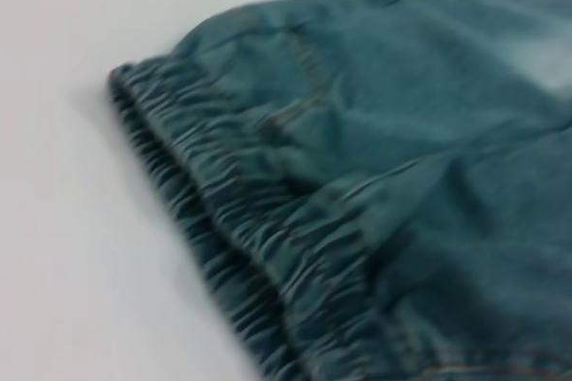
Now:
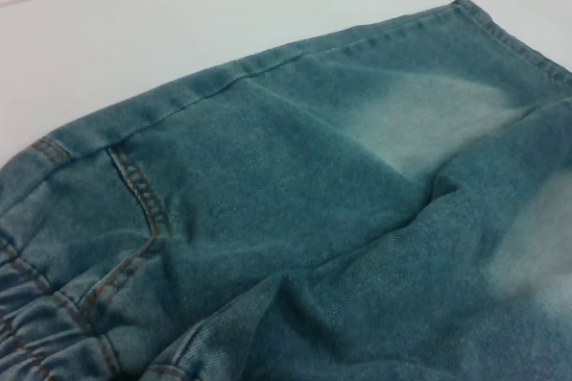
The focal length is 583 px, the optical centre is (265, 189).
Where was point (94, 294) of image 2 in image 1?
[271, 120]
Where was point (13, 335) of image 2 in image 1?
[207, 133]
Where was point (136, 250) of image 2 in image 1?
[306, 99]
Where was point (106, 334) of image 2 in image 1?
[278, 148]
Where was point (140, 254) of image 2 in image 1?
[309, 103]
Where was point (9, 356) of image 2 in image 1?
[203, 146]
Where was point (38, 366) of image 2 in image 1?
[225, 157]
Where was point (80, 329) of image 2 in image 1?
[258, 139]
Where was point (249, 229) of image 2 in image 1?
[402, 110]
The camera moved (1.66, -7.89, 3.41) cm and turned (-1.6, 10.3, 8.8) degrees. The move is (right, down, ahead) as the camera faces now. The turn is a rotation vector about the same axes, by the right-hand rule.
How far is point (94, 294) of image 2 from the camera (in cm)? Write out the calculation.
Same point in image 1: (271, 120)
Lens distortion: small
With the camera's turn undone = (271, 120) rotated by (1.6, -10.3, -8.8) degrees = (153, 110)
Shift in y = 110 − 294 = -184 px
Pixels from centre = 110 − 189 = -79 px
Depth = (focal length × move down − pixels from centre × move ahead) / shift = (583 × (-7.89) − (-79) × 3.41) / (-184) = (-4599.87 − (-269.39)) / (-184) = -4330.48 / (-184) = 23.5 cm
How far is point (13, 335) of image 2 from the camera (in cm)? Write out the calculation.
Same point in image 1: (207, 133)
Lens distortion: small
With the camera's turn undone = (207, 133) rotated by (1.6, -10.3, -8.8) degrees = (88, 132)
Shift in y = 132 − 335 = -203 px
Pixels from centre = 132 − 189 = -57 px
Depth = (focal length × move down − pixels from centre × move ahead) / shift = (583 × (-7.89) − (-57) × 3.41) / (-203) = (-4599.87 − (-194.37)) / (-203) = -4405.5 / (-203) = 21.7 cm
